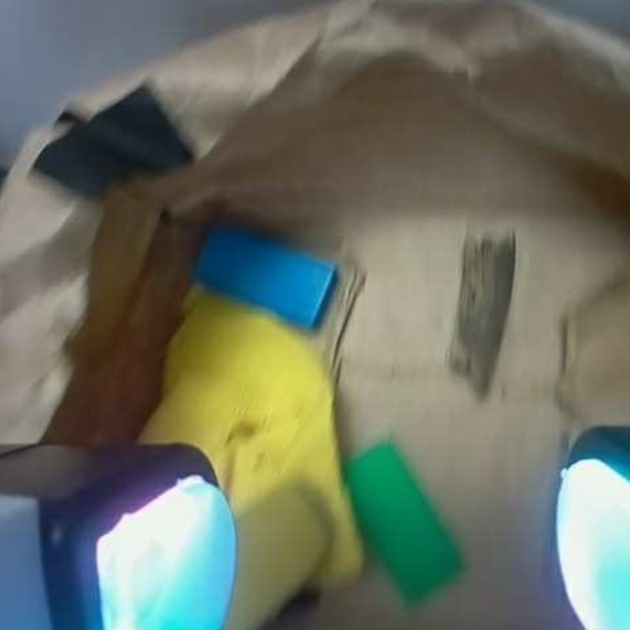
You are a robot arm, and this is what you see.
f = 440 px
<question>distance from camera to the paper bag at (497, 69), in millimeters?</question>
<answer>136 mm</answer>
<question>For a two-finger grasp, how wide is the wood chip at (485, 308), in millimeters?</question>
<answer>22 mm</answer>
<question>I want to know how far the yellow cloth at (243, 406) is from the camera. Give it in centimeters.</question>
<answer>19 cm</answer>
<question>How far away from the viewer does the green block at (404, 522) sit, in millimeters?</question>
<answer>178 mm</answer>
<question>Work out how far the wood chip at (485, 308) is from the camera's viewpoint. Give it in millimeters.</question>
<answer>192 mm</answer>
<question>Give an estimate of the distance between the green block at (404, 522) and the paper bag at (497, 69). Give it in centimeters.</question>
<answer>17 cm</answer>
